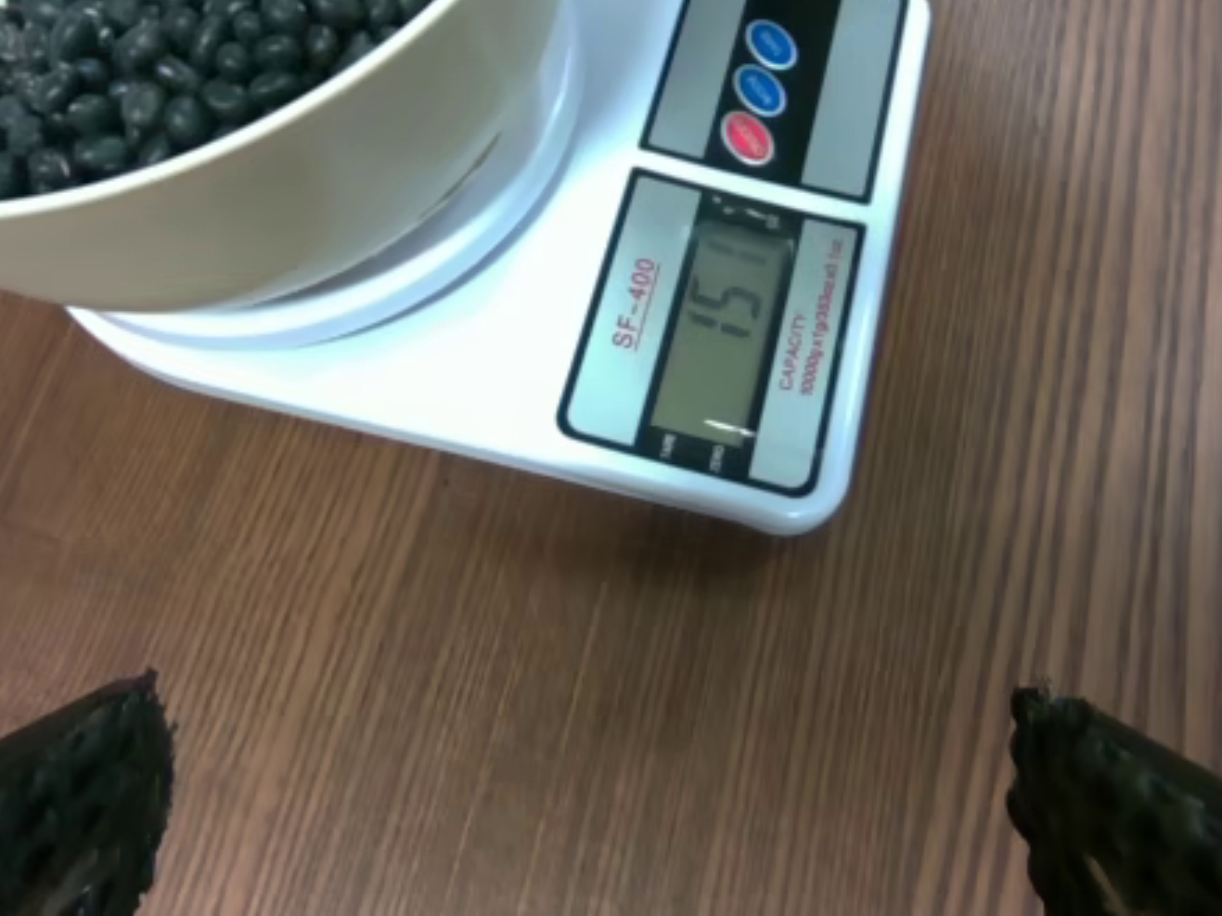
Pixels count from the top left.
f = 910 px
How wide should I open the fingers to get around the display?
I'd say 2.0 cm.
i need the depth for the display
Looks like 19.6 cm.
